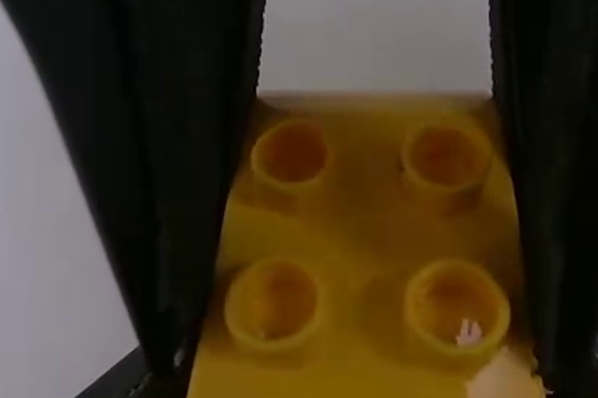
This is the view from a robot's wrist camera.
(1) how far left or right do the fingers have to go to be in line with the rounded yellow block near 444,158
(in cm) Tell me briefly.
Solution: Should be 1.0cm to the right.
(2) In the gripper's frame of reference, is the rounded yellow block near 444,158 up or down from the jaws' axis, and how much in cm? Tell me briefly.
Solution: 4.1cm up in the tool frame.
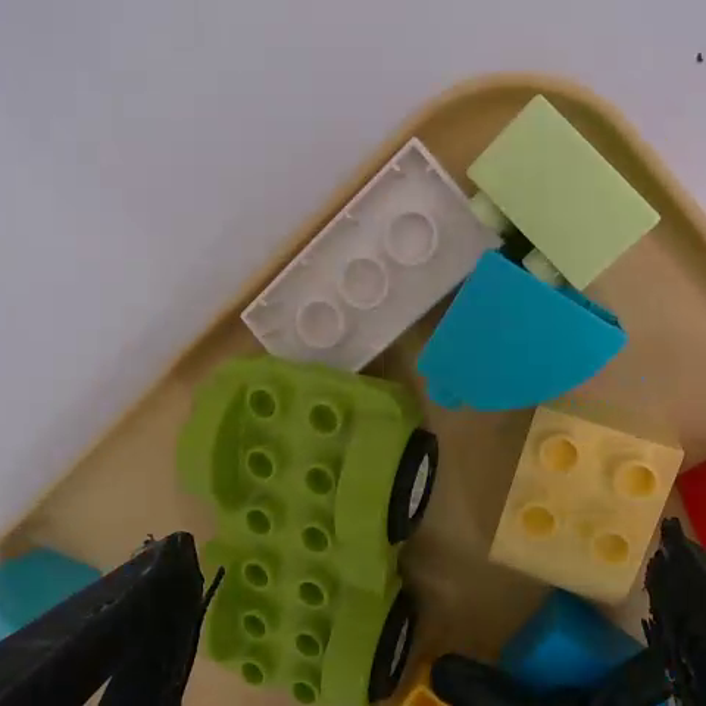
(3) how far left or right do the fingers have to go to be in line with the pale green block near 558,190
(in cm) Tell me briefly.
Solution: Should be 2.6cm to the right.
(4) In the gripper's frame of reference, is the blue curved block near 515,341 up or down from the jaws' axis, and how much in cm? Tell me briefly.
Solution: 2.5cm up in the tool frame.
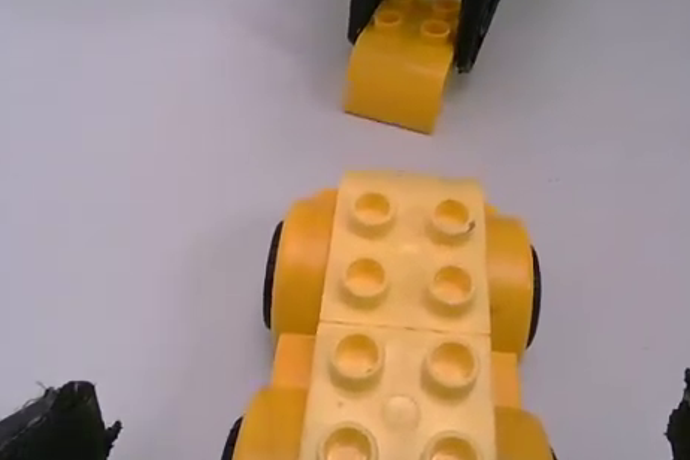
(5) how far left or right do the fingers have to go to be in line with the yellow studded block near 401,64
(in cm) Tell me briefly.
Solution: Should be 0.6cm to the right.
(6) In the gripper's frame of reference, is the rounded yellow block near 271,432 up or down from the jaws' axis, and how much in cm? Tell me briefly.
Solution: 0.9cm down in the tool frame.
